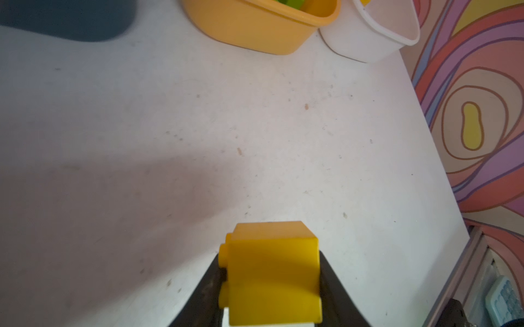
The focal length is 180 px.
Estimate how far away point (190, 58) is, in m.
0.177
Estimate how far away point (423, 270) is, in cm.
28.2
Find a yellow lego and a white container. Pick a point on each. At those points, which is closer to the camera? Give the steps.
Yellow lego: pixel (268, 254), depth: about 7.2 cm
White container: pixel (370, 31), depth: about 23.0 cm
Compare the depths: 7.2 < 23.0
Closer to the camera: yellow lego
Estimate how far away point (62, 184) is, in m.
0.120
